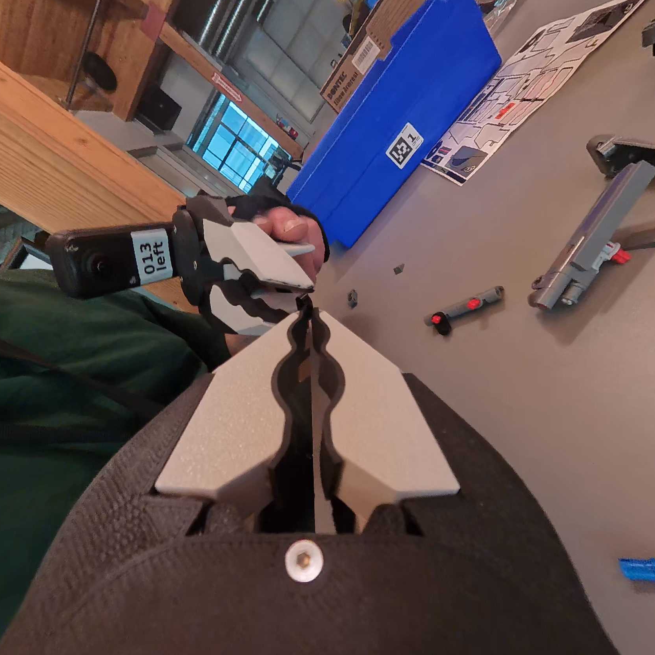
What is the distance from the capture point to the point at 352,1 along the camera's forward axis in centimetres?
521.5

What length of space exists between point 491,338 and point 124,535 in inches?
7.31

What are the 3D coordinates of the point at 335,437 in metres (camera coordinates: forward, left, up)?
(0.074, -0.001, -0.026)

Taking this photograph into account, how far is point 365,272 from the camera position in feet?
1.219

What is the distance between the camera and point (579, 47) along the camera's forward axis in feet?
0.922

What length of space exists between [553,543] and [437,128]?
45.4 centimetres

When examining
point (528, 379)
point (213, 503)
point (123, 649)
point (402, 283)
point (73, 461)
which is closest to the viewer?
point (123, 649)

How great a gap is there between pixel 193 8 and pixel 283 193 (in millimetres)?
2599

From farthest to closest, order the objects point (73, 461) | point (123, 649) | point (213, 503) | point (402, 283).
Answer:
point (402, 283)
point (73, 461)
point (213, 503)
point (123, 649)

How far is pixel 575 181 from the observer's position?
0.203 metres

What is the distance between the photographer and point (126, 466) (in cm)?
6.3

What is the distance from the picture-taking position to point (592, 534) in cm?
10.7

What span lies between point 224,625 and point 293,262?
0.146 m

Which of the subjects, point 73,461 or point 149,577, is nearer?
point 149,577

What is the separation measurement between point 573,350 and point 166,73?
6.674 m

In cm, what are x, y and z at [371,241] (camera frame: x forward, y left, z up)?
(40.9, -5.2, 10.6)

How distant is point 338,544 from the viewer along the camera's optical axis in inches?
1.96

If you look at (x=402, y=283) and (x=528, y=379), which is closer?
(x=528, y=379)

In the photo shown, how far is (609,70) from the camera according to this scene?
238mm

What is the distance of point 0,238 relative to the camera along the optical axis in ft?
9.814

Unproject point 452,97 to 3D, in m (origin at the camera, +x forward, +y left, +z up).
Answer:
(0.392, -0.142, 0.265)

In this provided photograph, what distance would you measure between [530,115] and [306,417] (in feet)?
1.061
